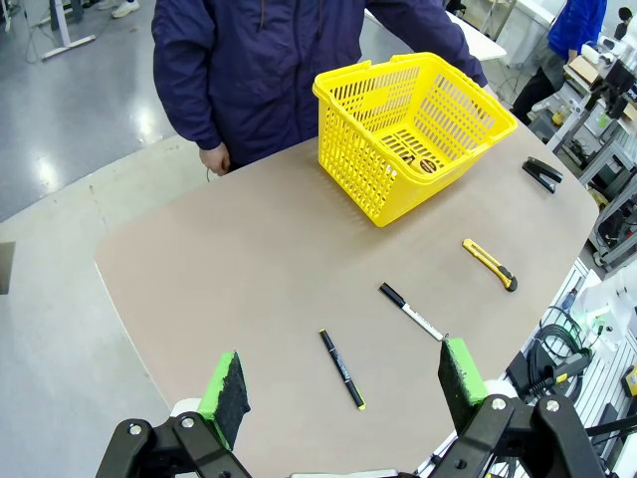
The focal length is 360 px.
- pixel (241, 356) further from lens than pixel (492, 31)
(A) Yes (B) No
- B
- Measured from the camera, is pixel (531, 46) farther than pixel (337, 62)?
(A) No (B) Yes
- B
- How far back from the lens is pixel (168, 328)?
(A) 494 mm (B) 198 mm (C) 313 mm
- A
- Compared with pixel (510, 105), is pixel (307, 414) farther from the camera?
(A) Yes (B) No
- B
